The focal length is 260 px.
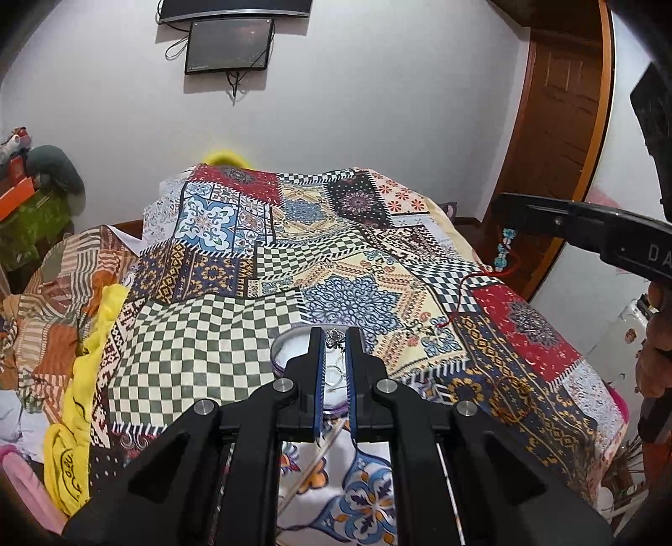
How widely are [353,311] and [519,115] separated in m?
2.194

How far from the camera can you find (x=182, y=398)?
202 millimetres

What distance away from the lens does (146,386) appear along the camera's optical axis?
200 mm

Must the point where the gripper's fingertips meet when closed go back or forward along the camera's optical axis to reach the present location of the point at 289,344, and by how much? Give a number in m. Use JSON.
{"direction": "forward", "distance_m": 0.131}

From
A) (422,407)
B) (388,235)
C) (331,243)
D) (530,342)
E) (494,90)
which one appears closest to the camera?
(422,407)

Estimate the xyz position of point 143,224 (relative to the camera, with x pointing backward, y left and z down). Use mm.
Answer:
(-431, 409, -97)

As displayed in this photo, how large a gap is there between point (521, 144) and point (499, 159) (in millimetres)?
273

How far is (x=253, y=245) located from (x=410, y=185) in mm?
1463

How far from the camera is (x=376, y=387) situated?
7.8 cm

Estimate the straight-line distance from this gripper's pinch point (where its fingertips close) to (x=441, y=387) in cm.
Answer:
15.7

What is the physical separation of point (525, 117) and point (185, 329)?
2.338 m

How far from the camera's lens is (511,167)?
5.224 feet

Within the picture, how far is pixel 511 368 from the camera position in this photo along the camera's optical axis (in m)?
0.248

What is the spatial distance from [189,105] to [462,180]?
1906 millimetres

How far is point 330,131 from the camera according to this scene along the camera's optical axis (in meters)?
1.260

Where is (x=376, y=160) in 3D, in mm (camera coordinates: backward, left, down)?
(-1456, -241, -670)

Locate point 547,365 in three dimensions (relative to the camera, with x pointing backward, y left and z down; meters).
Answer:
(-0.244, -0.286, 0.128)

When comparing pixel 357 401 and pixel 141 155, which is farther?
pixel 141 155

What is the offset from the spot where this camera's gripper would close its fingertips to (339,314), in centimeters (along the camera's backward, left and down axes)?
(-18.5, -0.4, 1.9)

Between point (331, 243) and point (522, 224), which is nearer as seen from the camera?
point (522, 224)

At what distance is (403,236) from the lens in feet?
2.012

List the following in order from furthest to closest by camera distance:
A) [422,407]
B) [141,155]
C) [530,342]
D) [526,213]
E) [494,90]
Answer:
[494,90] → [141,155] → [530,342] → [526,213] → [422,407]

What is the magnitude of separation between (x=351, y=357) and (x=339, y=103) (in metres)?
1.409

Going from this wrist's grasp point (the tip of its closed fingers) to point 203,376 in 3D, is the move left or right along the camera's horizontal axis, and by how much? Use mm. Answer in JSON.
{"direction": "left", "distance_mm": 137}

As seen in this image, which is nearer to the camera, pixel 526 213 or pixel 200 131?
pixel 526 213

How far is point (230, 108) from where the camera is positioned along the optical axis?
100.3cm

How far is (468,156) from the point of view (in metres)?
1.637
